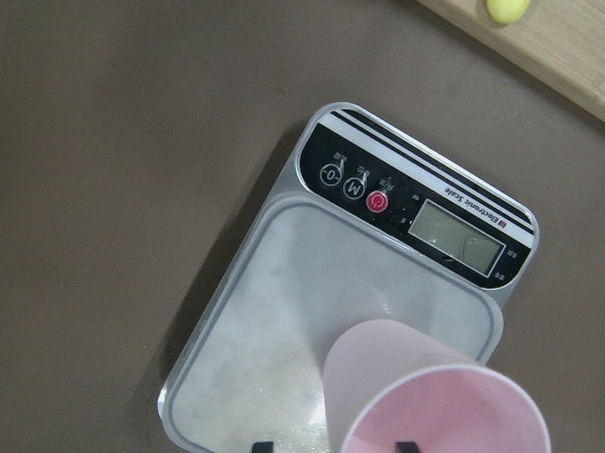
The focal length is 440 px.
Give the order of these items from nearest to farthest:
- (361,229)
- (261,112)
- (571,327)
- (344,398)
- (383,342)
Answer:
(344,398) → (383,342) → (361,229) → (261,112) → (571,327)

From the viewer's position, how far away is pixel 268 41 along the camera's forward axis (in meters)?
0.241

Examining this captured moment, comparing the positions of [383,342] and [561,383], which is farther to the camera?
[561,383]

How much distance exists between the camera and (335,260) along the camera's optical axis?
22.2 centimetres

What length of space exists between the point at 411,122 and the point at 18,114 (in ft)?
0.708

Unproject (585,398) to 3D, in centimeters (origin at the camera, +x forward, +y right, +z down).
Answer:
(28.8, 18.6, 11.2)

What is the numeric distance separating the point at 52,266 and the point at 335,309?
159 millimetres

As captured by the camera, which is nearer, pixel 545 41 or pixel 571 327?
pixel 545 41

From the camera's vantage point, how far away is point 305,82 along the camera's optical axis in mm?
245

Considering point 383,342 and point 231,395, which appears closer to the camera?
point 383,342

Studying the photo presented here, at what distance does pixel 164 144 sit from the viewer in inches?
9.56

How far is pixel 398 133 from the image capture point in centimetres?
23.3

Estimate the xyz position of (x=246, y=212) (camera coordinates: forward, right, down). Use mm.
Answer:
(251, -32, -9)

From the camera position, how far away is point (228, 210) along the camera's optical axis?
0.822 feet

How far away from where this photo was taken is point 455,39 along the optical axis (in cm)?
25.1

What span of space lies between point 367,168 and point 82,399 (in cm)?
21.1

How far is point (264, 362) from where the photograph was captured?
0.739 ft

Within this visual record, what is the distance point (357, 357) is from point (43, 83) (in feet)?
0.703

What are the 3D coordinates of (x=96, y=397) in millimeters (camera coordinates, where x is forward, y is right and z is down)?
(257, -120, 99)

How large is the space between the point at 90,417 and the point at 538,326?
27.9cm

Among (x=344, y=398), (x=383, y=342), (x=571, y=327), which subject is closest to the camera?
(x=344, y=398)

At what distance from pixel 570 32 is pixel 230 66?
0.617ft

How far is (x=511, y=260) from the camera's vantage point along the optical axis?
0.815 feet
